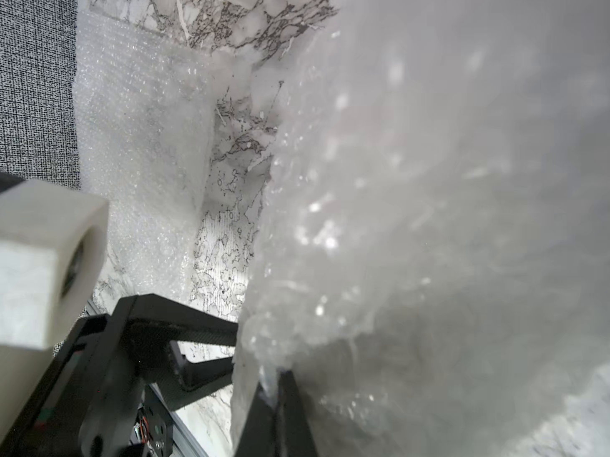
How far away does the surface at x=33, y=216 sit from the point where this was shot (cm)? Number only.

6.0

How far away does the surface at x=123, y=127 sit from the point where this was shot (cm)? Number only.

37.6

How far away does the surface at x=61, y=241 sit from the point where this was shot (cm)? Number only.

5.8

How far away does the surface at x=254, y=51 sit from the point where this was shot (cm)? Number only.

20.8

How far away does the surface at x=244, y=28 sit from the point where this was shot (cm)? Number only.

21.3

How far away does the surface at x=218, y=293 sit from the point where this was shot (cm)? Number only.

26.3

